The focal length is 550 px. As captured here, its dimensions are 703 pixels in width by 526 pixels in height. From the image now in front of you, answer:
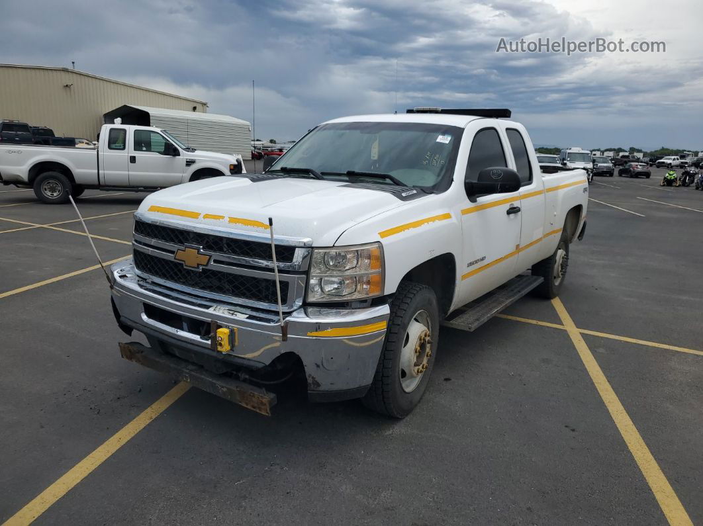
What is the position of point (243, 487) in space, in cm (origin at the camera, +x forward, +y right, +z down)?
(285, -56, 117)

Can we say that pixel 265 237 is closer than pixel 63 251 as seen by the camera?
Yes

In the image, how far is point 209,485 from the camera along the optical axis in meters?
2.86

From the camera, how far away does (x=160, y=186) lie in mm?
14414

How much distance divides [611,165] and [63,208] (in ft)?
153

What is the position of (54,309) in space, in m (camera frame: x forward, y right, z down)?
(5.58, -3.03, 0.47)

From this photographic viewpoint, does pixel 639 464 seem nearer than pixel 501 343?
Yes

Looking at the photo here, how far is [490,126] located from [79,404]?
3891mm

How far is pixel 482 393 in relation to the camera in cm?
404

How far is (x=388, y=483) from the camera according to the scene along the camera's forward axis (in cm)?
292

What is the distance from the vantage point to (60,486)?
2824 mm

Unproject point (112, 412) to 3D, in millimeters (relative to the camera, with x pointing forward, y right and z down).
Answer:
(3582, -1564, 980)

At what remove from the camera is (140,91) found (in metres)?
46.5

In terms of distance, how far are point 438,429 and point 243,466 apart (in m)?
1.24

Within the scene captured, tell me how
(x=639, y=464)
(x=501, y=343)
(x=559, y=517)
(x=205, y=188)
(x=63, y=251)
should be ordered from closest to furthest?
(x=559, y=517), (x=639, y=464), (x=205, y=188), (x=501, y=343), (x=63, y=251)

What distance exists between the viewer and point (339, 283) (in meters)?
2.95

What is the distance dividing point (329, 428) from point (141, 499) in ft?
3.83

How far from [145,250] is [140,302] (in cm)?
35

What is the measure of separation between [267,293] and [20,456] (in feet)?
5.51

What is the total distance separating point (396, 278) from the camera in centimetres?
315

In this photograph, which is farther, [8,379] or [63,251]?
[63,251]

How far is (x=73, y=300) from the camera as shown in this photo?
5.90m

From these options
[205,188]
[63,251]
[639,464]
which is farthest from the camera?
[63,251]
